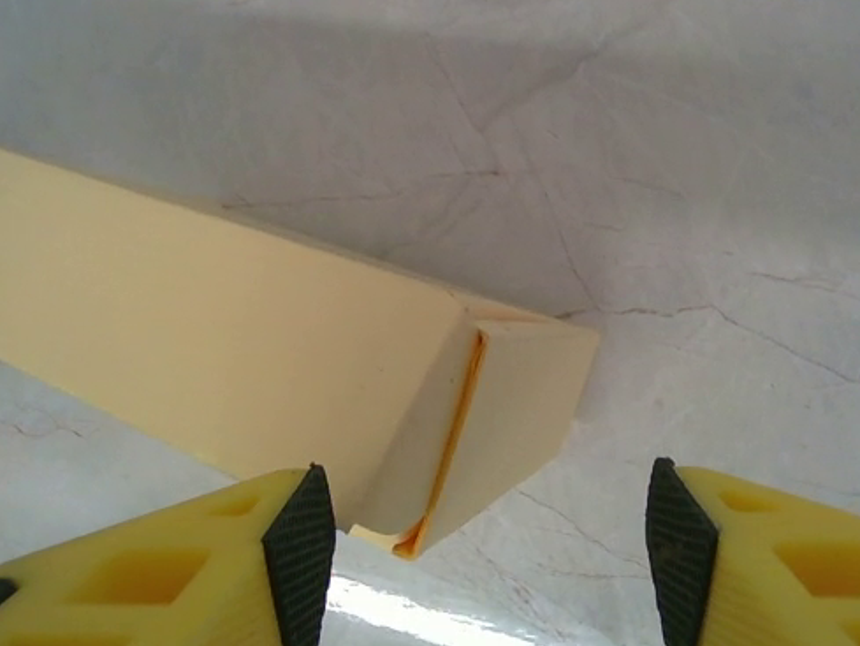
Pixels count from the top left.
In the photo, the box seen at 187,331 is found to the left of the gripper.
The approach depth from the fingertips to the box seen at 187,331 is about 0.046 m.
